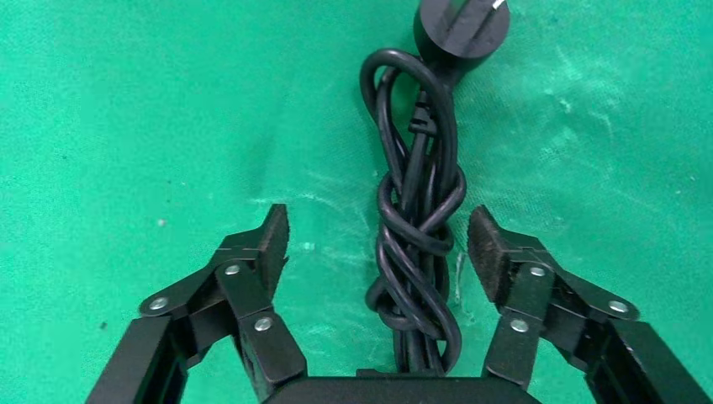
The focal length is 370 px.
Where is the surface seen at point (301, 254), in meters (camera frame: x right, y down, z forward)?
(-0.026, 0.023, 0.172)

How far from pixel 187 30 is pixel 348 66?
7.2cm

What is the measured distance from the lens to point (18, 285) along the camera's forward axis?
18.2cm

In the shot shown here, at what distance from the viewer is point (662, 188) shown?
0.540ft

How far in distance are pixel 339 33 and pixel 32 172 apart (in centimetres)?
15.9

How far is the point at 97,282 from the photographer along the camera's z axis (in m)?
0.179

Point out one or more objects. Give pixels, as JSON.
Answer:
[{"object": "cable", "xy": [417, 245]}]

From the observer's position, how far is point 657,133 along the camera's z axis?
0.528 ft

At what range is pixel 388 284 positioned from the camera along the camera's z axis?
154 millimetres

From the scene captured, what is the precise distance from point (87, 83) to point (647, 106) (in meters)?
0.251

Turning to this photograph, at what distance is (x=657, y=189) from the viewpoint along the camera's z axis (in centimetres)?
16.5

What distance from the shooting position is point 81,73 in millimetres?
163

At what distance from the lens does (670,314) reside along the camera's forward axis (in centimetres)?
17.2

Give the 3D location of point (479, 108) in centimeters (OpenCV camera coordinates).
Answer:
(5.5, -4.4, 16.4)
